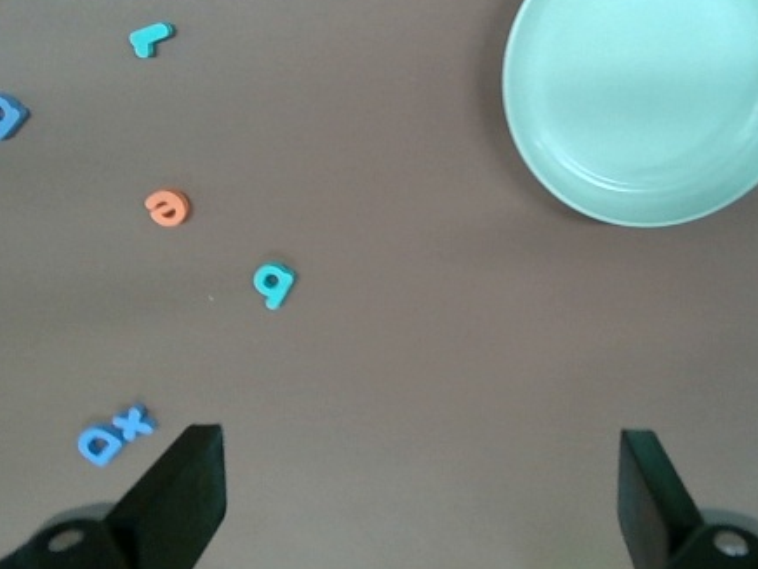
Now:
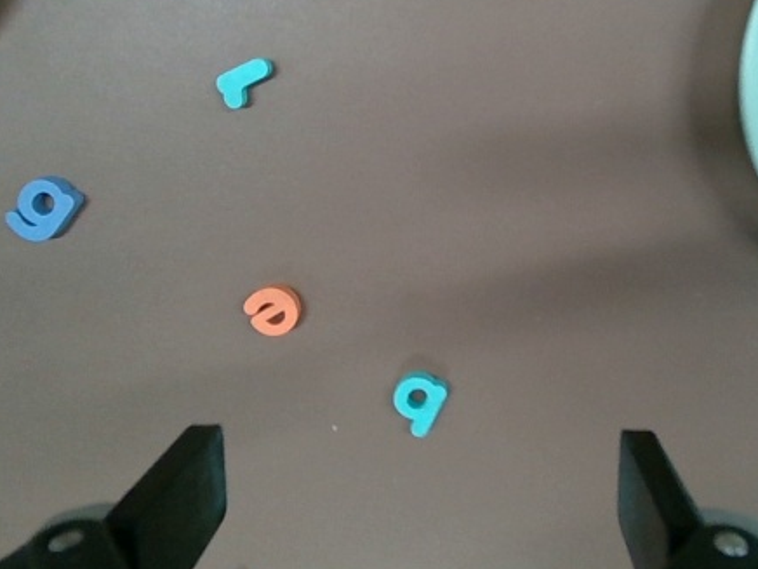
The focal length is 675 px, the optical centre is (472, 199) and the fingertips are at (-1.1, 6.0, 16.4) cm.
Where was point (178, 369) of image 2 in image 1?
[95, 246]
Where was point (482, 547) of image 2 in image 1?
[316, 393]
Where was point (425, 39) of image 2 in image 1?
[286, 20]
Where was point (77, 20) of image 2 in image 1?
out of view
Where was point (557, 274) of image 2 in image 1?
[377, 198]
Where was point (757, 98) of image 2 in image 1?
[514, 91]
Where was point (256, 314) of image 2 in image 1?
[154, 209]
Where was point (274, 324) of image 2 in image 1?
[167, 217]
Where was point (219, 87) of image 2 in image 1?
[132, 41]
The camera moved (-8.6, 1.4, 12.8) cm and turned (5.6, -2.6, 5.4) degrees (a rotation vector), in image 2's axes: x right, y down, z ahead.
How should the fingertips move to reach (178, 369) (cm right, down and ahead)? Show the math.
Same point in image 1: (95, 246)
Lens distortion: small, but the shift is too small to rely on once the turn is undone
Depth by eye ≈ 35.2 cm
Right of the camera ≈ -15.5 cm
Down from the camera ≈ 9.0 cm
From the fingertips = (right, down, depth) − fingertips = (-15.5, 9.0, 35.2) − (-1.1, 6.0, 16.4) = (-14.4, 3.0, 18.8) cm
Would closing now pinch that exact spot? no
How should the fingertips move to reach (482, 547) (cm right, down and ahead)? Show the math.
Same point in image 1: (316, 393)
Lens distortion: small
With the camera's turn undone = (316, 393) rotated by (-5.6, 2.6, -5.4) degrees = (366, 477)
Shift in x = 366 − 482 = -116 px
Pixels from centre = 366 − 472 = -106 px
Depth = (focal length × move right − pixels from centre × move ahead) ÷ shift = (675 × (-8.6) − (-106) × 12.8) ÷ (-116) = (-5805 − (-1356.8)) ÷ (-116) = -4448.2 ÷ (-116) = 38.3 cm
Right of the camera ≈ 0.6 cm
Down from the camera ≈ 19.9 cm
From the fingertips = (right, down, depth) − fingertips = (0.6, 19.9, 38.3) − (-1.1, 6.0, 16.4) = (1.7, 13.9, 21.9) cm
Would closing now pinch that exact spot? no
